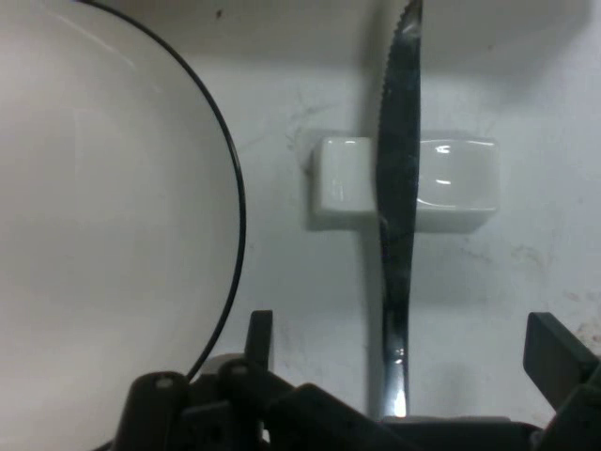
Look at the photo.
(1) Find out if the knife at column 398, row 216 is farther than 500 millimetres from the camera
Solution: no
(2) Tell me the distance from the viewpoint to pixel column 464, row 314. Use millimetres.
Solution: 229 millimetres
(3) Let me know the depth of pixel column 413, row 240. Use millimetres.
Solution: 223 millimetres
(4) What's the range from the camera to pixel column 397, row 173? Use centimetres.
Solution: 22.0 centimetres
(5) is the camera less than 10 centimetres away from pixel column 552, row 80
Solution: no
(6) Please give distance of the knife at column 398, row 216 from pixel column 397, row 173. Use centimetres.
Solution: 1.7 centimetres
